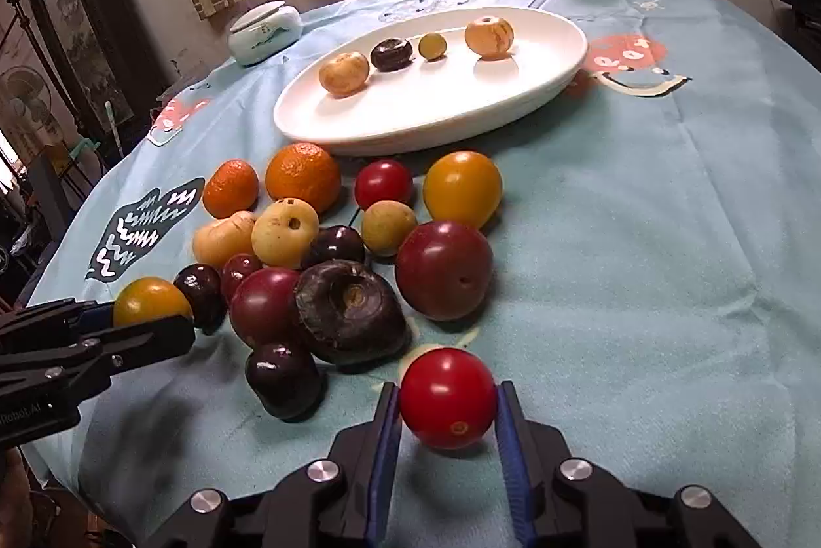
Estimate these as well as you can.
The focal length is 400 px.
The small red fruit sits 10.8 centimeters from the camera.
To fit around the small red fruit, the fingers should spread 2.8 centimeters.
